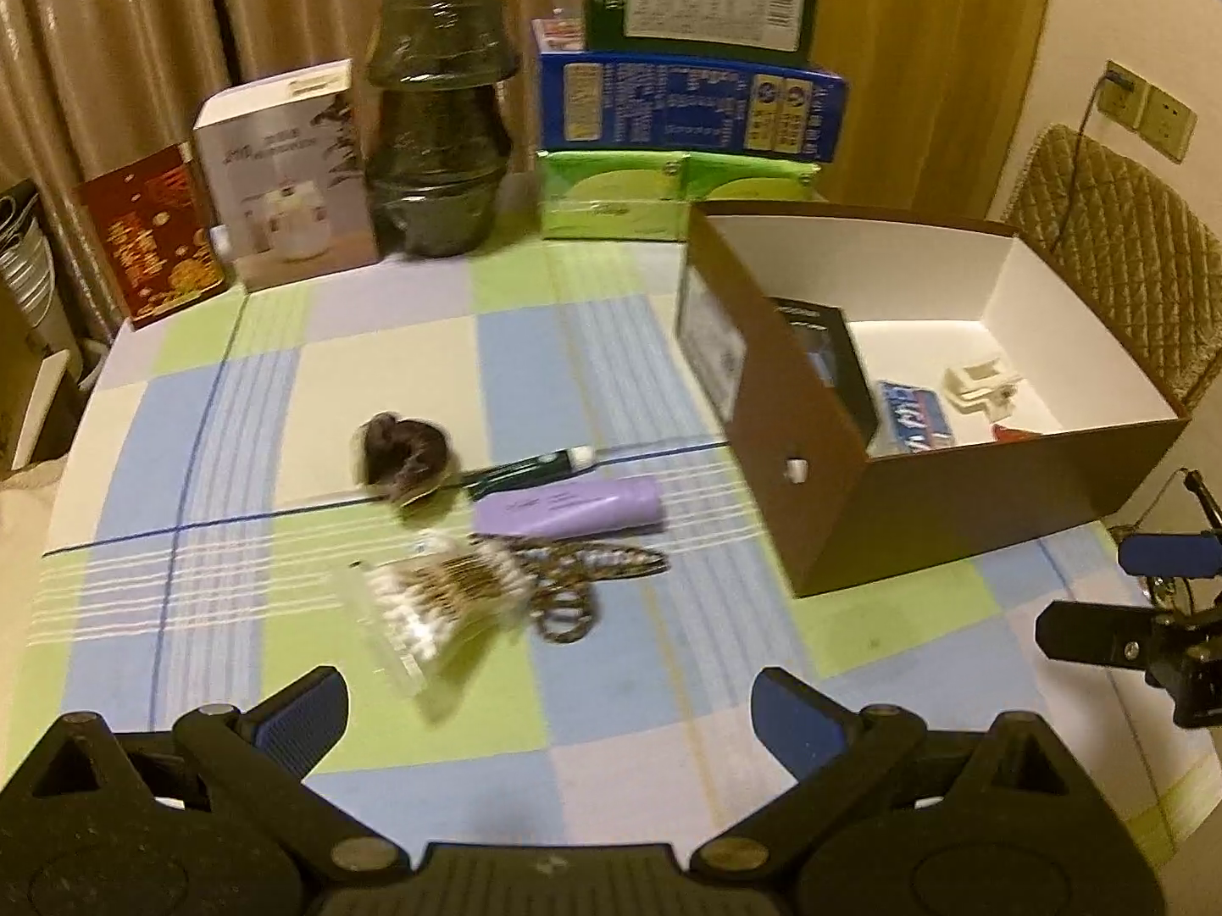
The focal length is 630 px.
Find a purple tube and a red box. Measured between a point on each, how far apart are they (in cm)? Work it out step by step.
Purple tube: at (572, 515), depth: about 35.8 cm
Red box: at (152, 235), depth: about 44.0 cm
Difference across the image: about 44.4 cm
Depth difference = 44.0 - 35.8 = 8.2 cm
Distance = sqrt(difference across the image^2 + depth difference^2) = sqrt(44.4^2 + 8.2^2) = 45.2 cm
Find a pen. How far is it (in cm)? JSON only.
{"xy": [530, 473], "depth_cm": 39.0}
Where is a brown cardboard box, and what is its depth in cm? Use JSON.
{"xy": [979, 507], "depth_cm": 29.6}
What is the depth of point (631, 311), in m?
0.498
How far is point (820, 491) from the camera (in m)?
0.292
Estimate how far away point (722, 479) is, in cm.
39.4
